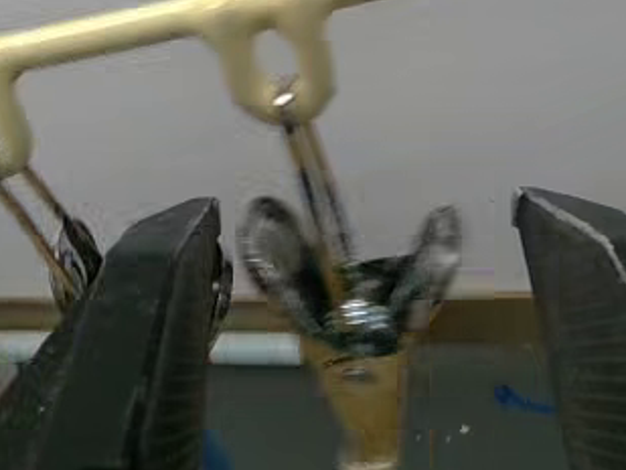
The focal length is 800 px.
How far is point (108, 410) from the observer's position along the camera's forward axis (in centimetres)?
6.5

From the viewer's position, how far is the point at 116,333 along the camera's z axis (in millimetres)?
72

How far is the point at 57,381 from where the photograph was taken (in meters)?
0.07

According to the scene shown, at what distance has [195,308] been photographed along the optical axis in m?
0.08

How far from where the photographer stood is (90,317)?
7.5 cm

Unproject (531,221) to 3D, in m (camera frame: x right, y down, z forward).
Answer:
(0.027, -0.002, 0.101)

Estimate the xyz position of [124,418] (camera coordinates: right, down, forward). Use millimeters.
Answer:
(-15, 14, 65)

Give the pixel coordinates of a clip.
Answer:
[341,323]

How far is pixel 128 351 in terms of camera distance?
0.231ft

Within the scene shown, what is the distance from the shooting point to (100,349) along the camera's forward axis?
0.232ft

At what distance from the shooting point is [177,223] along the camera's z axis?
92 mm
